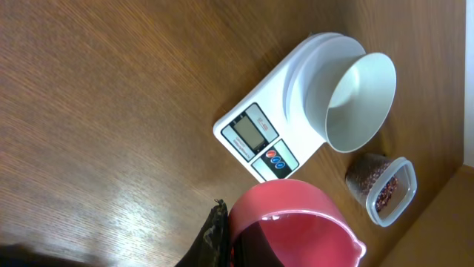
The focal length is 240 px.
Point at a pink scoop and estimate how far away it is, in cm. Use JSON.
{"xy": [312, 239], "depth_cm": 10.3}
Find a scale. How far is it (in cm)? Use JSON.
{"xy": [264, 130], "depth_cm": 30.8}
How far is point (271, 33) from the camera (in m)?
0.284
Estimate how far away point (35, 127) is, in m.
0.207
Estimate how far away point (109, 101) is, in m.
0.228
